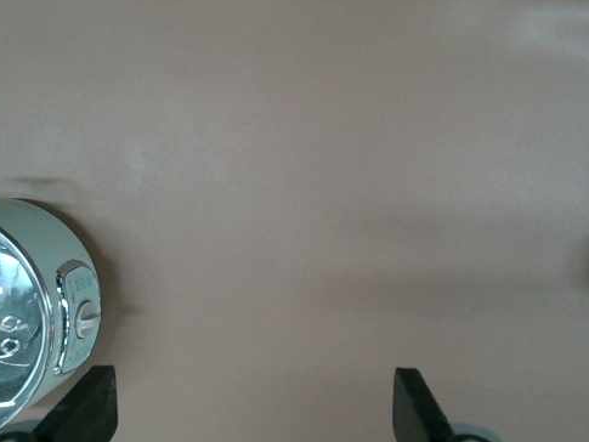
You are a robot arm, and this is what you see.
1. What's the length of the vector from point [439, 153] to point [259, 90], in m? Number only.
0.235
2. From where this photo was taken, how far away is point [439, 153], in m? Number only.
0.583
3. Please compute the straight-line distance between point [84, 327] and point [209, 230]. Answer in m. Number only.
0.180
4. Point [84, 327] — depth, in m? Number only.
0.497
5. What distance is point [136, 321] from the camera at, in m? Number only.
0.592
